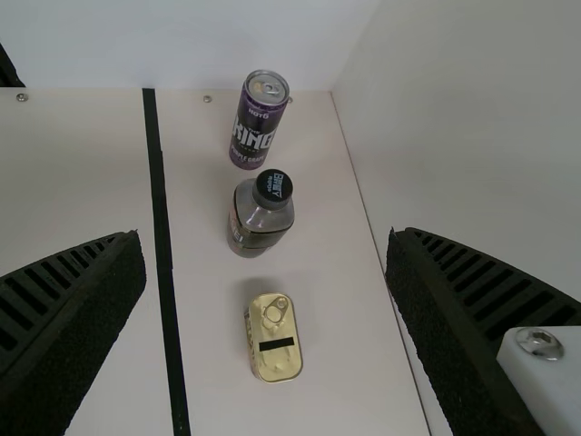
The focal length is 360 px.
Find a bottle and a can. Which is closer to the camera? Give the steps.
Bottle: at (260, 217), depth ≈ 38.0 cm
Can: at (265, 88), depth ≈ 42.2 cm
Compare the depths: 38.0 < 42.2
Closer: bottle
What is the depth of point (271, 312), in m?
0.43
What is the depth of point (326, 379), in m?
0.46
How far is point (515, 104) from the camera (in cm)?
33.0
